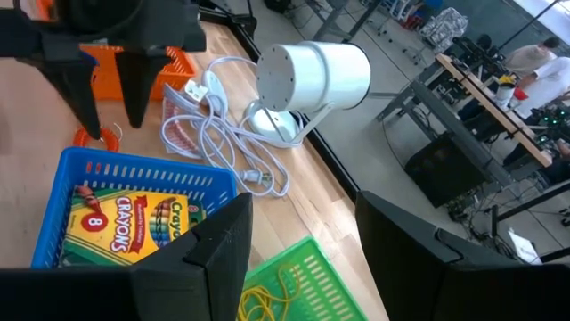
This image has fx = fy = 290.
Input: 310 millimeters forward along the gripper axis — would that still leave it short of the blue basket at [98, 168]? (yes/no)
Output: no
Input: Please report the left/right offset of the blue basket at [98, 168] from the gripper. Reply in plain English.
Output: Approximately 175 millimeters to the left.
Input: What is the depth gap between the gripper fingertips and the yellow-green crayon box at [126, 222], along the approach direction only? Reply in plain English.
Output: Something like 116 millimeters.
Input: The green basket at [325, 302] sits on which side of the fingers, left or right? Reply in plain English.
Output: Confirmed: right.
Input: How far forward of the tool tip is the green basket at [325, 302], along the tool axis? Reply in plain English.
Output: About 148 millimeters, forward only.
Input: In this wrist-cam shot, is the yellow-green crayon box at [126, 222] on the left or the right side of the fingers? Reply in plain English.
Output: Hmm, left.
Input: Need the vertical delta between the gripper's pointing axis and the green basket at [325, 302] in end-effector coordinates. Reply in plain English.
Output: Around 204 millimeters down, I think.
